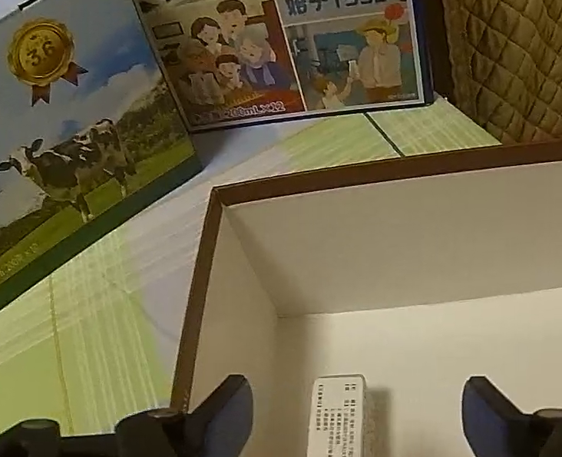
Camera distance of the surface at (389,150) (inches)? Approximately 17.1 inches.
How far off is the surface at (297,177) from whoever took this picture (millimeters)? Roughly 271 millimeters.
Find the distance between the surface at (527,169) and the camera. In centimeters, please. Approximately 24.7 centimeters.
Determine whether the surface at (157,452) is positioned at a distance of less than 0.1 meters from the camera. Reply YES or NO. YES
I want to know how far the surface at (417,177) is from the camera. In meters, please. 0.258 meters, roughly.
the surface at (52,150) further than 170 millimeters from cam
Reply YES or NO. YES
